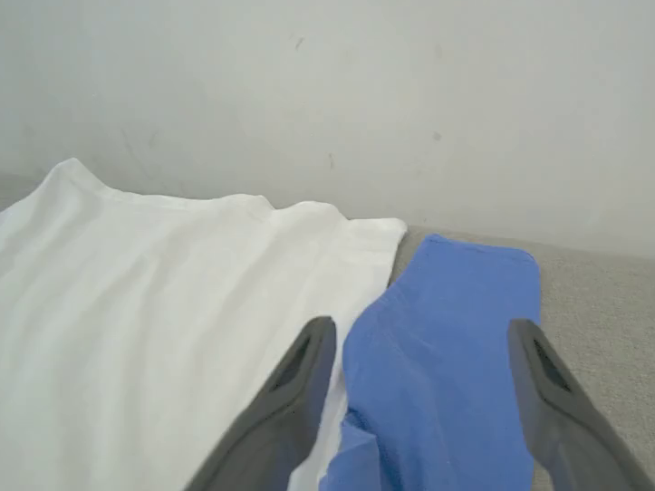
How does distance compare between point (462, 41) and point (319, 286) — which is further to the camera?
point (462, 41)

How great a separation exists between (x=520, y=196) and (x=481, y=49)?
0.580ft

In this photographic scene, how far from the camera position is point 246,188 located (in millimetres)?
635

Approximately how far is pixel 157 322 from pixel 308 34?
331 mm

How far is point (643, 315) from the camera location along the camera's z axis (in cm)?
29.5

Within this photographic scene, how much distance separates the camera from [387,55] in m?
0.468

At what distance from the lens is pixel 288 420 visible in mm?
80

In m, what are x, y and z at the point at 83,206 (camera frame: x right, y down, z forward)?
(-0.202, -0.032, 0.426)

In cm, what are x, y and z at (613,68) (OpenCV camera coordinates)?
(27.8, -17.7, 40.1)

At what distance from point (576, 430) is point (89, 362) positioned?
27.5cm

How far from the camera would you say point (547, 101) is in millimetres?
440

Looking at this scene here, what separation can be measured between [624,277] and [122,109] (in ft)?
1.964

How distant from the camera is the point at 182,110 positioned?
0.589 metres

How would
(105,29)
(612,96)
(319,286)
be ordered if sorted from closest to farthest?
(319,286)
(612,96)
(105,29)

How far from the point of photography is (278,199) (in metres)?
0.627

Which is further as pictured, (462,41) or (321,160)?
(321,160)

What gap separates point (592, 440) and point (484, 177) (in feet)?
1.608

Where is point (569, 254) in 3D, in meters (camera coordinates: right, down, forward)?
(0.218, 0.007, 0.374)

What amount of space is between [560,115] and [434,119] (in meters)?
0.136

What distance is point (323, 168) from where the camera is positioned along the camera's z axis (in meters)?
0.577

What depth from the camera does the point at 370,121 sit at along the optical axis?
51.9 cm

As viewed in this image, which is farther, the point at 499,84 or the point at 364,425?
the point at 499,84

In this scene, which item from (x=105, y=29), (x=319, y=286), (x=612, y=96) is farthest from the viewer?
(x=105, y=29)
